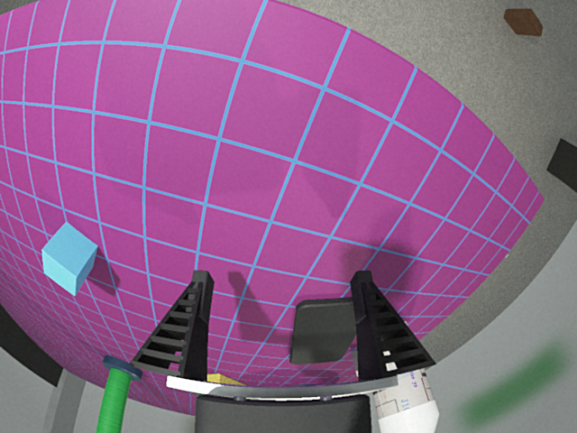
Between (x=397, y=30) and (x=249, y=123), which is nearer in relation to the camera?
(x=249, y=123)

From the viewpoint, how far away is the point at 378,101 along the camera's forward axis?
0.347 ft

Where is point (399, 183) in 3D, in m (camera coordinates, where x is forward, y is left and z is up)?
(0.134, -0.070, 0.021)

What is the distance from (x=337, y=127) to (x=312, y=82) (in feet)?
0.089

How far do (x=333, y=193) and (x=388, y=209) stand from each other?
0.041m

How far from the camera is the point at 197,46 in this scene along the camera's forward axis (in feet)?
0.280

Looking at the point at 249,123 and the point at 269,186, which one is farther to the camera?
the point at 269,186

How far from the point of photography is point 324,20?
0.082 metres

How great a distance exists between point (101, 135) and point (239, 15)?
10.3cm

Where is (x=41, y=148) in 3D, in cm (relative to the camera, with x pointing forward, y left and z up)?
(9.7, 18.1, 5.0)

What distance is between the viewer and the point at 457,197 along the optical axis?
14.2 cm

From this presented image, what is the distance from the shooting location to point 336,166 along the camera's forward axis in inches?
4.97

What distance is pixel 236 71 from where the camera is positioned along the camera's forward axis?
0.311 feet

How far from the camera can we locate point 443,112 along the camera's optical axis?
108 millimetres

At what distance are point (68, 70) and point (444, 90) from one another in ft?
0.731

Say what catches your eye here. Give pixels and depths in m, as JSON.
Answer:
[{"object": "bottle", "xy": [407, 404], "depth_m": 0.151}, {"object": "cube", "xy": [68, 258], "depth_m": 0.121}, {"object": "phone", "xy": [322, 330], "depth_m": 0.213}]

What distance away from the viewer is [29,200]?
0.118 metres

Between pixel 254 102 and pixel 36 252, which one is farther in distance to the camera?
pixel 36 252
